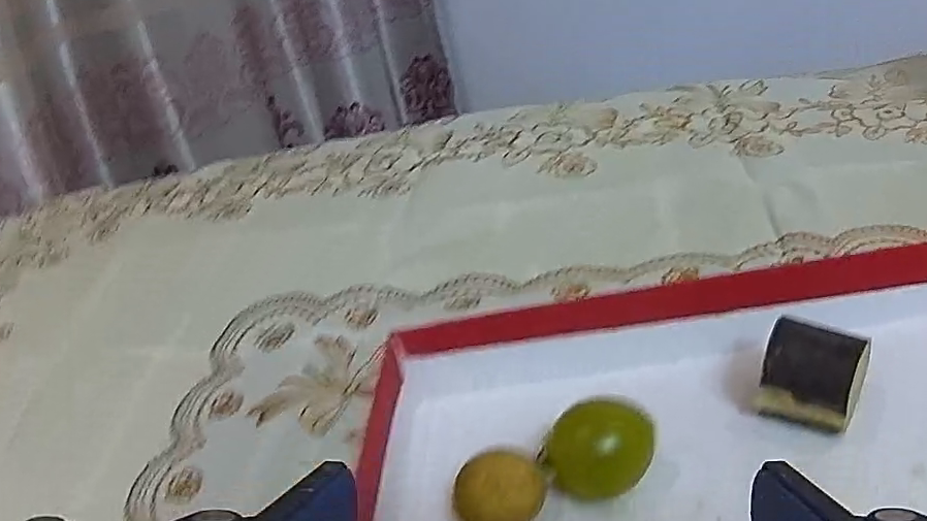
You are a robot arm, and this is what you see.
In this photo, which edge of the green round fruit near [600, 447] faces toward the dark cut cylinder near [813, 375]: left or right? Right.
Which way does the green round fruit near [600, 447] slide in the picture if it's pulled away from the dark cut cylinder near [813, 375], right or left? Left.
